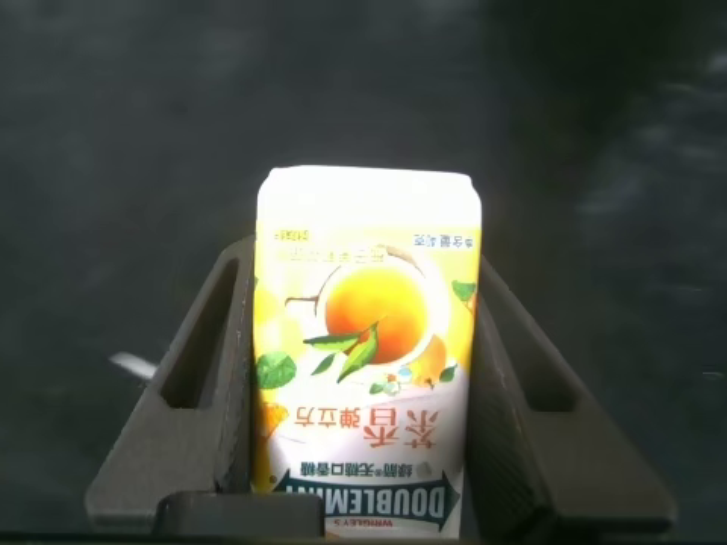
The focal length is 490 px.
### Report the depth value at the surface at [120, 300].
17.7 cm

### Going by depth from the camera, is the surface at [564, 409] the nearer one relative to the surface at [621, 379]? Answer yes or no.
yes

### Work out how far the surface at [642, 23] is from the camera's viewpoint.
17.7 cm

### Give me the range from the camera to the surface at [520, 67].
17.6 cm

### distance from camera to the surface at [305, 359]?
8.6 cm

### distance from camera to the surface at [96, 61]?
16.8 cm

